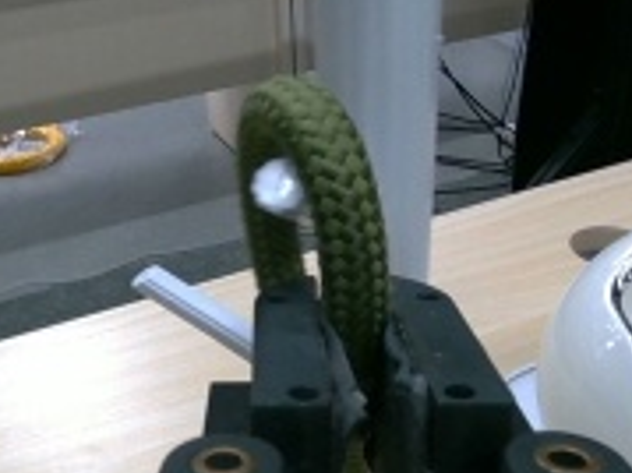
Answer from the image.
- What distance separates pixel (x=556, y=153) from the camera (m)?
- 1.6 m
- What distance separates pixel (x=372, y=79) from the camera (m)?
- 0.1 m
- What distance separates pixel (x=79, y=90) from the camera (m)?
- 1.6 m
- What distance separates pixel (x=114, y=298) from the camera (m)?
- 1.6 m
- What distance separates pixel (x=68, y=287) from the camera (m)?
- 1.6 m
